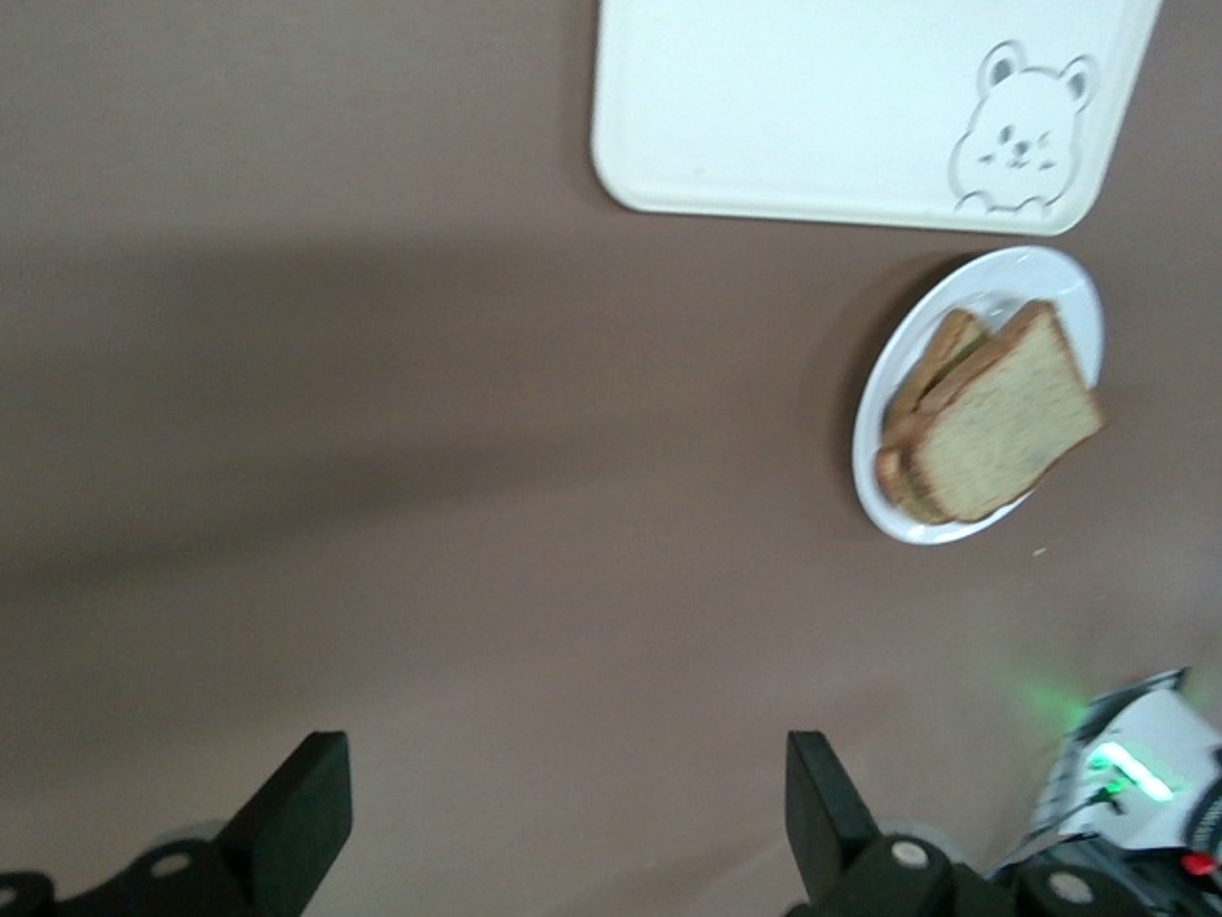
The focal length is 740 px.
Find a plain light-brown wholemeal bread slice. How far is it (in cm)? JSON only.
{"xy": [1012, 409], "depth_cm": 49.5}
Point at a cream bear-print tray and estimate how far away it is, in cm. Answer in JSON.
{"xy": [892, 113], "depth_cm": 43.8}
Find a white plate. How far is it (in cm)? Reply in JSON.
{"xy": [999, 281], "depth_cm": 49.8}
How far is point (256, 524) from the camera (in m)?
0.388
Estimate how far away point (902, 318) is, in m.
0.504
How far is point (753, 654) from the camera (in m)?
0.579
